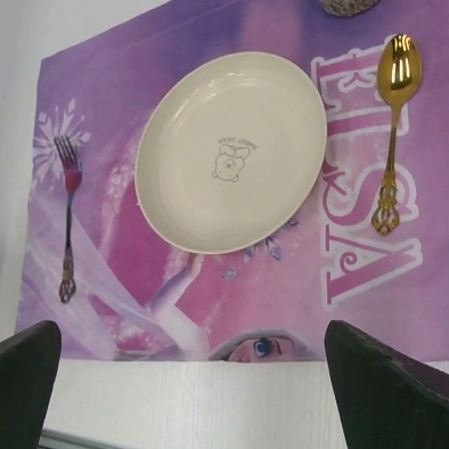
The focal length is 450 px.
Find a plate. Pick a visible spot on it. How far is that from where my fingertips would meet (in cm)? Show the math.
Where the fingertips would meet: at (191, 329), depth ≈ 14.9 cm
Plate: at (231, 150), depth ≈ 43.6 cm
Ahead = object depth - fingertip depth = 43.6 - 14.9 = 28.7 cm
Right of the fingertips ≈ 3.2 cm
Down from the fingertips ≈ -13.5 cm
Total distance = √(ahead² + right² + down²) = √(28.7² + 3.2² + (-13.5)²) = 31.9 cm
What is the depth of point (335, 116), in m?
0.389
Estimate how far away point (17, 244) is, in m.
0.577
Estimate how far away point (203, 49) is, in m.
0.481
